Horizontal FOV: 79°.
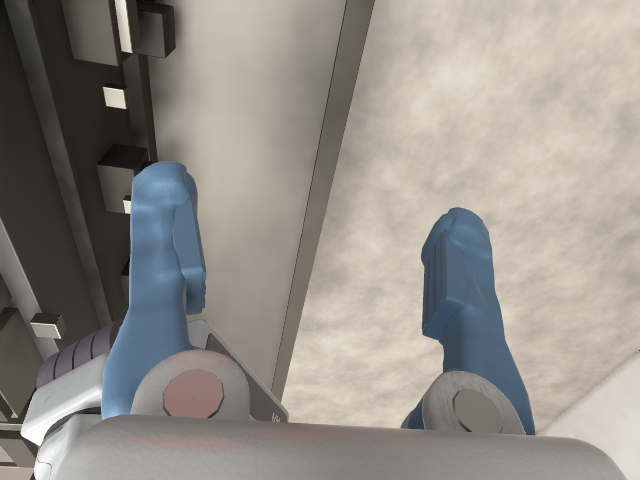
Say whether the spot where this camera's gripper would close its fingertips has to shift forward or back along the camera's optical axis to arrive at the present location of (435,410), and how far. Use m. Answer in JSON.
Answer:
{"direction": "back", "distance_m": 0.054}

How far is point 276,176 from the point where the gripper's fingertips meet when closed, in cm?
83.1

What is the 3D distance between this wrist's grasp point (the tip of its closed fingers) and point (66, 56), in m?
0.587

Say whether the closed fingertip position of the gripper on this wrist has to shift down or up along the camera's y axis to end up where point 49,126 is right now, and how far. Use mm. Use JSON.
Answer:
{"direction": "up", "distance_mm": 146}

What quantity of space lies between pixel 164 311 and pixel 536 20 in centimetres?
181.6

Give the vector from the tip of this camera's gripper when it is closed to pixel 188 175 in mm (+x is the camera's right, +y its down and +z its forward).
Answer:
(-35, -9, -17)

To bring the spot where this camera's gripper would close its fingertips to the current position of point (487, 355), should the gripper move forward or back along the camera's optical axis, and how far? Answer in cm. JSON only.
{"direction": "back", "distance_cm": 3.9}

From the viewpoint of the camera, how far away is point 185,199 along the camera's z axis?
9.9cm

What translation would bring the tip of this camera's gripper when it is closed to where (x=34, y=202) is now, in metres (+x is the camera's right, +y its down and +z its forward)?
(-0.391, -0.043, 0.408)

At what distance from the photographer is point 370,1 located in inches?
27.28

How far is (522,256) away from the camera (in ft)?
7.360

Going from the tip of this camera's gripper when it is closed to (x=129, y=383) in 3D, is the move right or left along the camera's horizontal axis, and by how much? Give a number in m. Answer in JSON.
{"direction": "left", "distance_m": 0.030}

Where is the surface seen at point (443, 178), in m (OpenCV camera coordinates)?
(0.602, -0.300, 1.886)

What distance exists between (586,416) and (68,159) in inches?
162.71

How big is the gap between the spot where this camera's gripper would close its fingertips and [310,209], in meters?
0.866

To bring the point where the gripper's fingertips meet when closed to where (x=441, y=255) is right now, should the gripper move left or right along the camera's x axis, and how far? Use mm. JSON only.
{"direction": "right", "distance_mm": 35}

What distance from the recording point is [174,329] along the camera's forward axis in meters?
0.072

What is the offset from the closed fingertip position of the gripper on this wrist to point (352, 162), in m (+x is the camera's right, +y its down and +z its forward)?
(0.153, -0.355, 1.692)

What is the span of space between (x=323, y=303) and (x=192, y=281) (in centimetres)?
241.0

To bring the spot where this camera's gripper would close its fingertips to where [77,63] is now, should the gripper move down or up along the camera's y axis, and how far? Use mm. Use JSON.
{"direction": "up", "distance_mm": 247}
